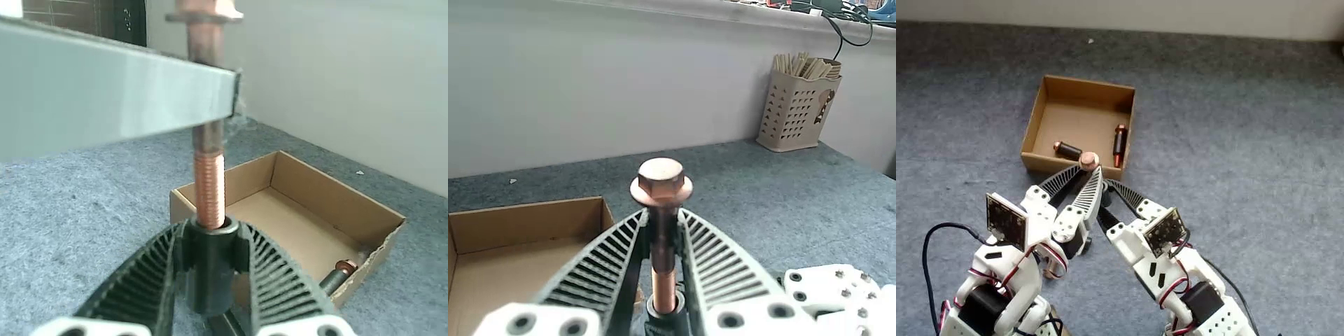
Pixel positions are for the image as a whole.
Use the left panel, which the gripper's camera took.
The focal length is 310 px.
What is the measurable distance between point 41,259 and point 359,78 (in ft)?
1.409

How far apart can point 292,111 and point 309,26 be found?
0.130 meters

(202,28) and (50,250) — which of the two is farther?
(50,250)

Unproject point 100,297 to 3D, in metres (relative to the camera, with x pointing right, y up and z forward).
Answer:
(-0.033, -0.032, 0.080)

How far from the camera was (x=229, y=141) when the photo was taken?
0.497 meters

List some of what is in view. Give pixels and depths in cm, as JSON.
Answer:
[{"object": "black sleeve", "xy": [210, 269], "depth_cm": 11.2}]

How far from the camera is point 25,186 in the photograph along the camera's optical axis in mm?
352

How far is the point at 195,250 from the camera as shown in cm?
11.2

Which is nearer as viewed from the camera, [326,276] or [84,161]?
[326,276]

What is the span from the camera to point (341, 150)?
49.3 centimetres

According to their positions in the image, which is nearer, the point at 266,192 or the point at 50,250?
the point at 50,250

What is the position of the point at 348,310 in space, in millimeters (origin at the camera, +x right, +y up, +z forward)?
(94, -115, 255)

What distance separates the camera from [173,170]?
411 millimetres

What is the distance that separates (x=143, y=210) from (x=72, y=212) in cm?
7.0

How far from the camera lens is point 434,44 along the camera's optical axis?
369 mm

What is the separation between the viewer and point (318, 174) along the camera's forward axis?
1.108 feet

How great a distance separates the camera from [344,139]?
48.3cm

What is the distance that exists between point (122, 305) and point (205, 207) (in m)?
0.039
